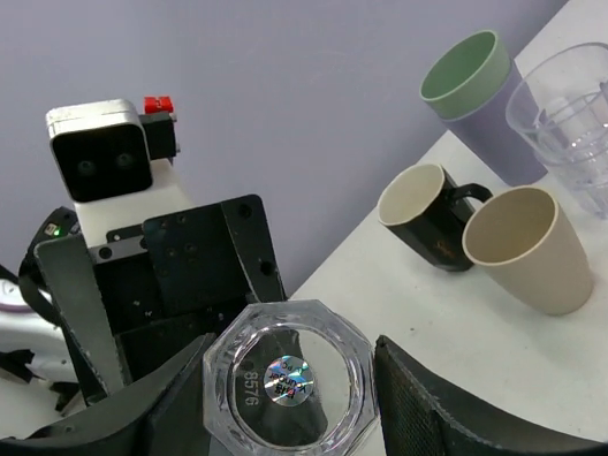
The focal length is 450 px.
is the tan-brown cup @ <522, 238> too wide for a gripper opening of 16 centimetres? (Y/N)
N

With respect to the picture, does the tan-brown cup @ <522, 238> head down or up to reach the pale green cup @ <455, 97>?
up

